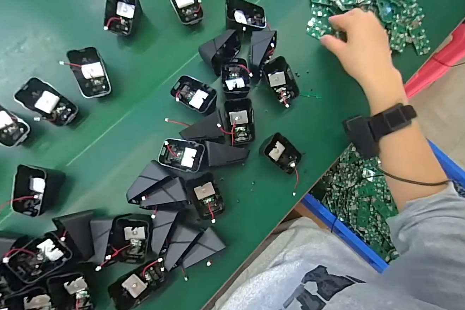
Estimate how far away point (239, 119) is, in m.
0.35
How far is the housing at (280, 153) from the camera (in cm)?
37.5
